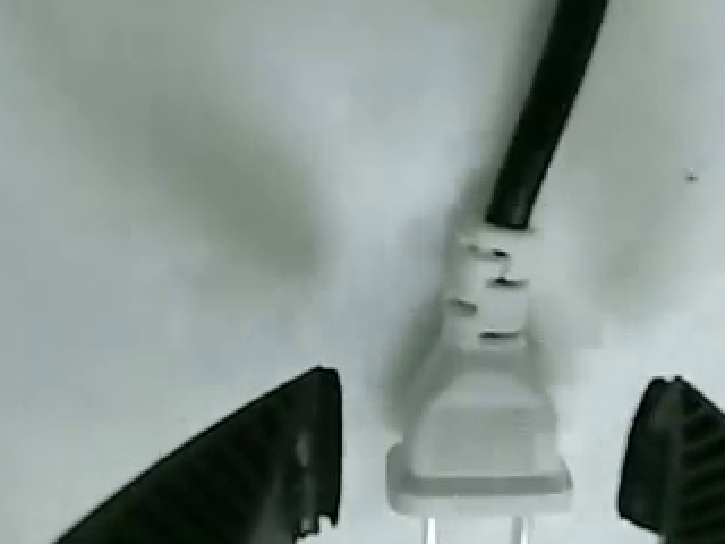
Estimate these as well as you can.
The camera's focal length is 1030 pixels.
[request] For this image, determine the depth of the white plug located at x=481, y=440. Round it.
[reply] 14 cm
[request] How far would I have to move to get from the white plug located at x=481, y=440 to the table located at x=1, y=73 in a straight line? Round it.
[reply] 8 cm
[request] need distance the surface at x=544, y=300 to the surface at x=481, y=336
Round it.
[reply] 1 cm
[request] How far away from the viewer does the table located at x=1, y=73 sit? Round it.
[reply] 13 cm
[request] Please give distance of the surface at x=32, y=100 from the surface at x=381, y=307. Round it.
[reply] 5 cm
